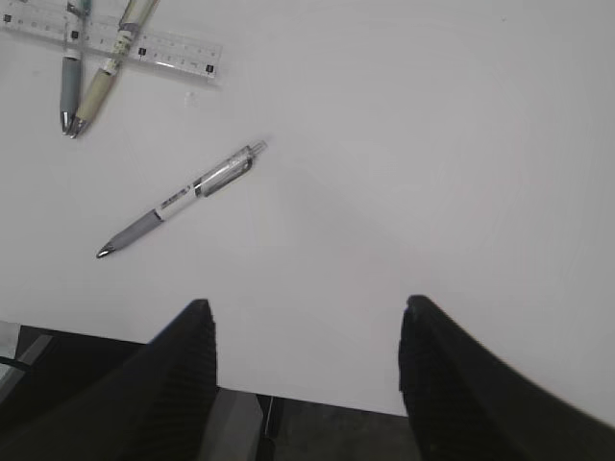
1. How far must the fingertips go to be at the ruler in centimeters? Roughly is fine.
34cm.
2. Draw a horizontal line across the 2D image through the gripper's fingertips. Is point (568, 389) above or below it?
Below.
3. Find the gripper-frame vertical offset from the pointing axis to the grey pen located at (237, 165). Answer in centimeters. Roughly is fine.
4cm down.
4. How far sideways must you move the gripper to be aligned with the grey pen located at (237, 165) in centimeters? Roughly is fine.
4cm left.
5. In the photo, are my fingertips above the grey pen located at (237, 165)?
No.
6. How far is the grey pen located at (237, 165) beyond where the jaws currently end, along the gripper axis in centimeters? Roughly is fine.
23cm.
